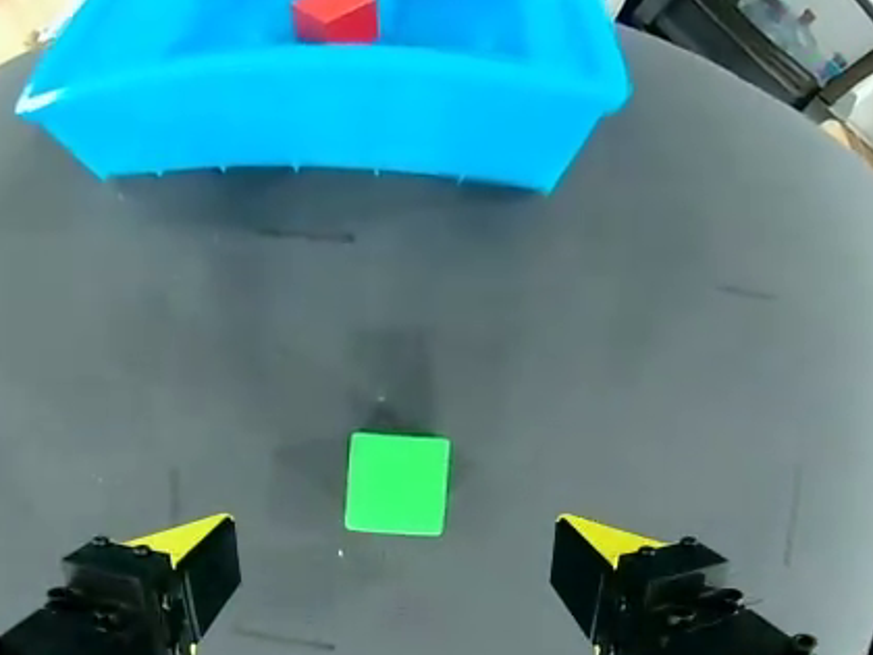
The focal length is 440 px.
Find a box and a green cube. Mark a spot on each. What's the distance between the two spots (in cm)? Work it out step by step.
Box: at (321, 90), depth ≈ 11.5 cm
Green cube: at (395, 485), depth ≈ 12.2 cm
Difference in the image plane ≈ 12.2 cm
Depth difference = 12.2 − 11.5 = 0.7 cm
Straight-line distance = √(difference in the image plane² + depth difference²) = √(12.2² + 0.7²) = 12.2 cm
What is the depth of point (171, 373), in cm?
15.1
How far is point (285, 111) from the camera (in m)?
0.127
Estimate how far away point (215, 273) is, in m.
0.157
